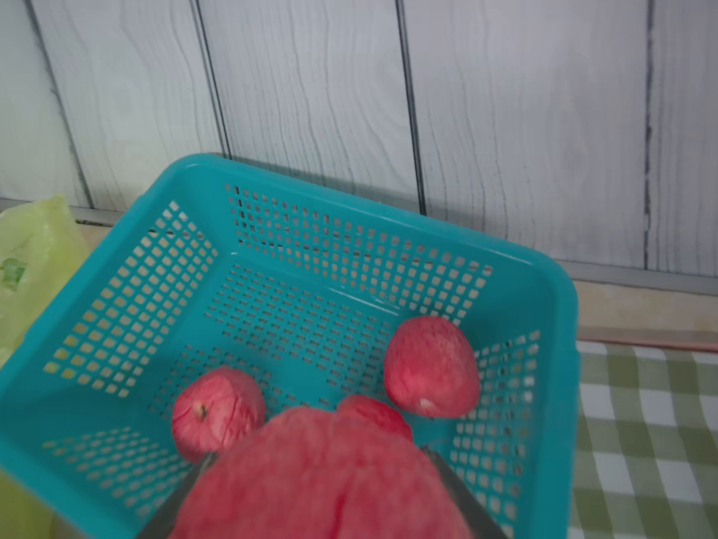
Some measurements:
> Destination is the red apple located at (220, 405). Moving the teal basket located at (254, 271) there: closer to the camera or farther from the camera?
closer
> Right or left: which way would the red apple need to move to be horizontally centred in the frame?
right
> From the teal basket located at (254, 271), is the gripper toward the right or left edge of the image?
right
> The red apple stays where it is. Does the teal basket located at (254, 271) need to move up or down in the image to get there?
down
